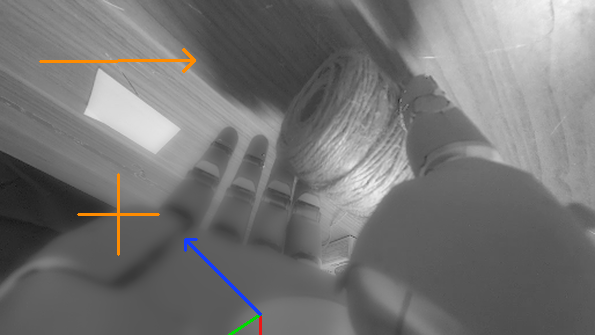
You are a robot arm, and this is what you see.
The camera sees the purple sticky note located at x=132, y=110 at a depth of 24.3 centimeters.
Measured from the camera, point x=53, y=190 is 49.3 centimeters away.
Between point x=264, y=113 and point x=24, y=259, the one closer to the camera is point x=264, y=113.
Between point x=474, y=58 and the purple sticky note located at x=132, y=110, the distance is 26.9 centimeters.
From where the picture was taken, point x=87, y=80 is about 22.9 centimeters away.
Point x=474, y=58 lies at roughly 14.0 centimeters from the camera.
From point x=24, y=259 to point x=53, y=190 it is 12.7 centimeters.
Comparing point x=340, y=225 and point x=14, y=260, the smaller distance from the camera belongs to point x=340, y=225.
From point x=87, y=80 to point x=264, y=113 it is 17.1 centimeters.
